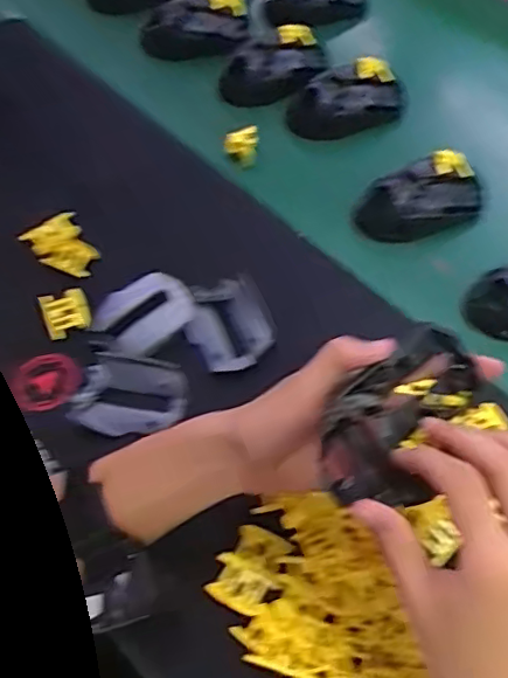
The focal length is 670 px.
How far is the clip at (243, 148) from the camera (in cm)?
63.7
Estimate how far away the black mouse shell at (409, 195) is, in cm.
58.7
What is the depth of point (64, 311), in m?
0.54
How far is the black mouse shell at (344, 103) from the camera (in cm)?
65.4
